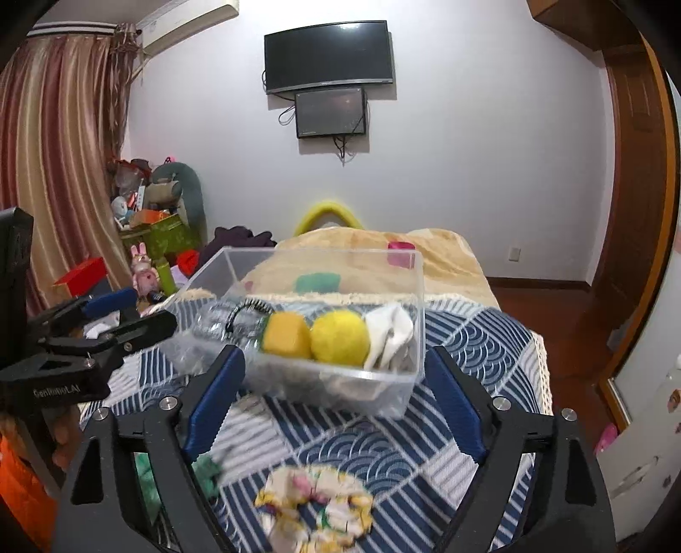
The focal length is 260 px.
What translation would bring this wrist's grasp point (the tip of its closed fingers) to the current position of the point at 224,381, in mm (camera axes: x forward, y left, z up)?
(-40, 43, -1)

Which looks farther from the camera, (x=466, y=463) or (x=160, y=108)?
(x=160, y=108)

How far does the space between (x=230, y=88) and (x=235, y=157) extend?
49.5 centimetres

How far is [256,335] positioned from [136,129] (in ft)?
7.653

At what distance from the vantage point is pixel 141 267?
92.1cm

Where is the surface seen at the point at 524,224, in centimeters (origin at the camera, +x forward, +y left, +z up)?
(139.5, -127.9, 39.1)

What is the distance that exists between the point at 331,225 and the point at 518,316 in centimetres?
134.4

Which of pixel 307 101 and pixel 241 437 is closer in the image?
pixel 241 437

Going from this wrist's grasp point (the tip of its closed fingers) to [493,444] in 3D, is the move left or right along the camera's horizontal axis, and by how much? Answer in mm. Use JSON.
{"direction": "right", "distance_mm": 44}

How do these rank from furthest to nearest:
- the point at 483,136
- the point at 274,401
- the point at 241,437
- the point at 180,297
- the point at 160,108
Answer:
1. the point at 160,108
2. the point at 483,136
3. the point at 180,297
4. the point at 274,401
5. the point at 241,437

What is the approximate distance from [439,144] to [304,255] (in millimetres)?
1396

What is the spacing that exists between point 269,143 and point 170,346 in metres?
1.537

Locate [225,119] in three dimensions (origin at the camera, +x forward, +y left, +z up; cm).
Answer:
(136.9, 70.1, 106.3)

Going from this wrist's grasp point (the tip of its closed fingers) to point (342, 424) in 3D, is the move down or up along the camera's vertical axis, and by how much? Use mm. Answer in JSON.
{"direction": "down", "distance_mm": 84}

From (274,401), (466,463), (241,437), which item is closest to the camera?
(466,463)

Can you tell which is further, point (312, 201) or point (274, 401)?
point (312, 201)

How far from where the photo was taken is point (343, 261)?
304mm

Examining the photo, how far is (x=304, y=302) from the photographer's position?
1.118 feet

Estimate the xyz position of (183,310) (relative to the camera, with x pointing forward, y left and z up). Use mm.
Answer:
(264, 169, -32)

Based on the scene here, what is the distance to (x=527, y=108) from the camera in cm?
101.8

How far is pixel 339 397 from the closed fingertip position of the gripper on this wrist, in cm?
8.4

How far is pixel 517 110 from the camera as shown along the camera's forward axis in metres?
1.050

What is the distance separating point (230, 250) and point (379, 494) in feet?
1.065

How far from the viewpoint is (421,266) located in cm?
24.8

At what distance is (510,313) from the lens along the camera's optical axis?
4.627 feet

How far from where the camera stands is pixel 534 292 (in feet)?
5.092

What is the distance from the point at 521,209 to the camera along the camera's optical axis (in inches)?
53.22
